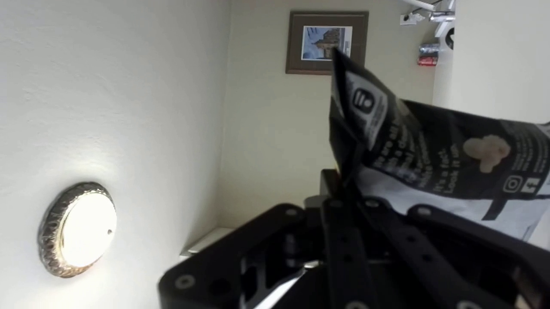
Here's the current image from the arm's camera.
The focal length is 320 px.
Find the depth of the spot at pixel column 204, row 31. Approximately 193.5 centimeters.
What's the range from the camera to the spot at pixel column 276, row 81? Depth: 234.9 centimeters.
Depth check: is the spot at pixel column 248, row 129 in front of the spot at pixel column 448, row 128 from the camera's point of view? No.
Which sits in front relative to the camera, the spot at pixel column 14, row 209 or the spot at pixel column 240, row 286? The spot at pixel column 240, row 286 is in front.
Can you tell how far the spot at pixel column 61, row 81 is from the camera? I'd estimate 97.3 centimeters.
